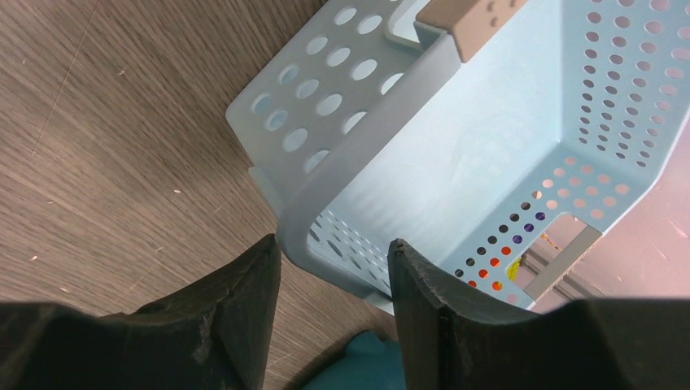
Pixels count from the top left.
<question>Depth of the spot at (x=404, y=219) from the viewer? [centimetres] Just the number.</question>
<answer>24.0</answer>
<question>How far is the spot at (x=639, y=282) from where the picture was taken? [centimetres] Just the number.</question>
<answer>38.6</answer>
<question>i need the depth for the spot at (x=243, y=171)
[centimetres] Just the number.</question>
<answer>16.7</answer>
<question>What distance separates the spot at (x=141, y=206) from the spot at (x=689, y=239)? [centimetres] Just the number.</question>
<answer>41.7</answer>
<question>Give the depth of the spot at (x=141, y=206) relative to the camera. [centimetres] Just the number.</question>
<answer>14.9</answer>
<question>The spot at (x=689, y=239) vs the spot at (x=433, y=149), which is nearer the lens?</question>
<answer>spot at (x=433, y=149)</answer>
